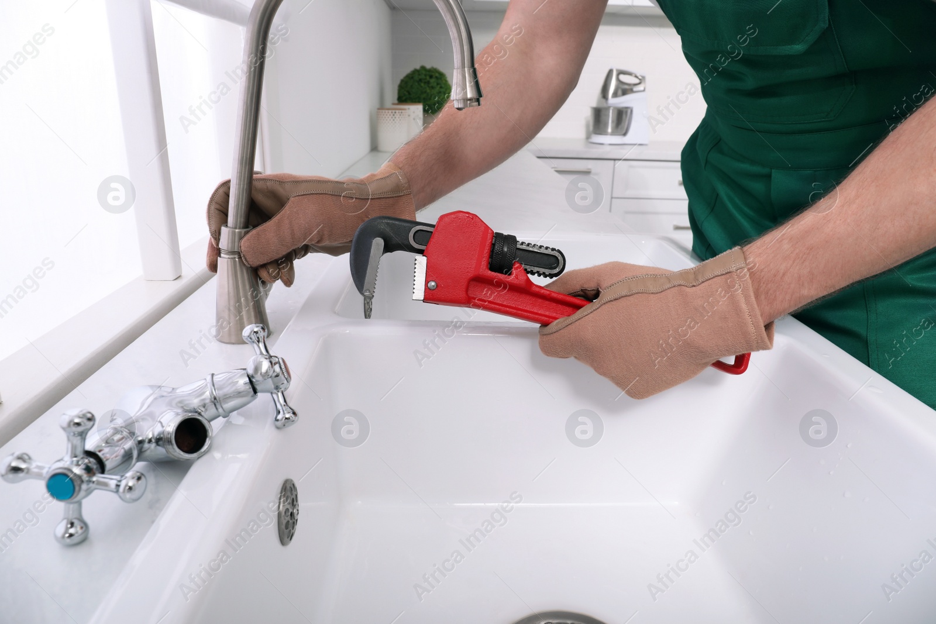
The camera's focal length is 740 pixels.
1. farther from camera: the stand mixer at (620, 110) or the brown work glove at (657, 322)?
Probably the stand mixer.
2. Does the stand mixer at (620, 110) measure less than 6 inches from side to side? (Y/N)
N
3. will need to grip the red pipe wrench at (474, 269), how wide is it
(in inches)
Best guess: 2.7 inches.
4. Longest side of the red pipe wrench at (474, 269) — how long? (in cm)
Estimated 32.9 centimetres.
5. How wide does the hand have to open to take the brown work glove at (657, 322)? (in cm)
Somewhere near 9.8 centimetres.
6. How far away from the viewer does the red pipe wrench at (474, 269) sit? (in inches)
Its depth is about 23.0 inches.
